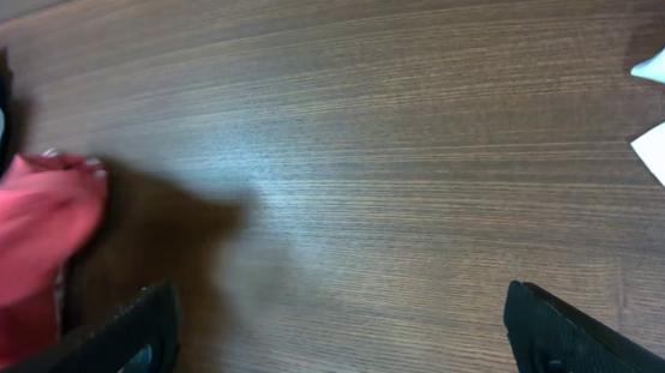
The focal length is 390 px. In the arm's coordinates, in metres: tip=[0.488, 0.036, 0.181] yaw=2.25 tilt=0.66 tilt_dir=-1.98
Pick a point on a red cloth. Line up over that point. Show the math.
Red cloth: at (36, 215)
Spot straight below the gripper: (445, 244)
Error right in the image ~ -0.257 m
Error up in the image ~ 0.018 m
Image right, in the arm's axes = (cos(yaw), sin(yaw)) = (cos(2.25), sin(2.25)) = (-0.628, 0.778)
Image up, in the arm's axes = (-sin(yaw), cos(yaw)) = (-0.778, -0.628)
Move = error right * image right + error up * image up = -0.257 * (-0.628, 0.778) + 0.018 * (-0.778, -0.628) = (0.147, -0.211) m
New position = tip + move = (0.488, 0.036) + (0.147, -0.211) = (0.635, -0.175) m
Length of the move = sqrt(0.147**2 + (-0.211)**2) = 0.257 m
Lined up before moving (within 0.02 m)? 0.257 >= 0.02, so no
